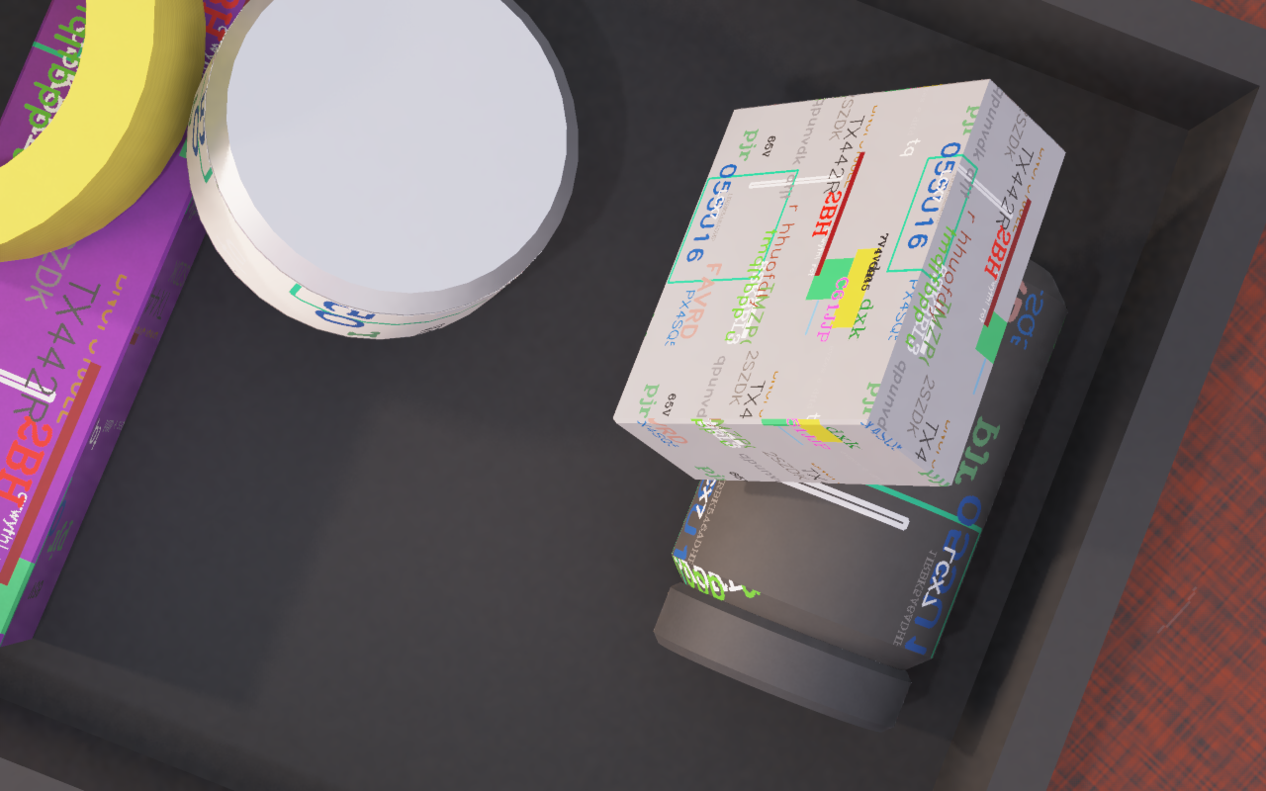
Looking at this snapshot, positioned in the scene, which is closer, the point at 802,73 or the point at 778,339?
the point at 778,339

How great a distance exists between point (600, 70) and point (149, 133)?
122 millimetres

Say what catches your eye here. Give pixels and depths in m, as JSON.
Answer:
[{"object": "can", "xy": [381, 157], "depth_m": 0.572}]

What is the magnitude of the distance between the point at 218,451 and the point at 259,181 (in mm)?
97

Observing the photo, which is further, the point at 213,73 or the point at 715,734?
the point at 715,734

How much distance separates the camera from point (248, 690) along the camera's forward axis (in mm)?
634

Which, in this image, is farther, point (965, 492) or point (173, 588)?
point (173, 588)

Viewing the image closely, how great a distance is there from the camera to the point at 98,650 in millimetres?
634

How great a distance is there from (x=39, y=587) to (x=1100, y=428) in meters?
0.252

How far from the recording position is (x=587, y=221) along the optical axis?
0.638m

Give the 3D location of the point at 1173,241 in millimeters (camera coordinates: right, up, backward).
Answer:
(124, 35, -599)

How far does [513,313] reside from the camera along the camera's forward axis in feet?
2.091

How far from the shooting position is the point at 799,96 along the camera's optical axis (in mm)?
639

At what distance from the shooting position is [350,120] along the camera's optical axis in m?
0.571

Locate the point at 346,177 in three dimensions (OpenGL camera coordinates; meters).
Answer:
(-0.063, 0.048, -0.569)

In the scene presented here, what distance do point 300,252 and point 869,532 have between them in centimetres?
13.9

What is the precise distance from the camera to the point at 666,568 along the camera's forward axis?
635mm

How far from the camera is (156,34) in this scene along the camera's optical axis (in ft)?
1.811
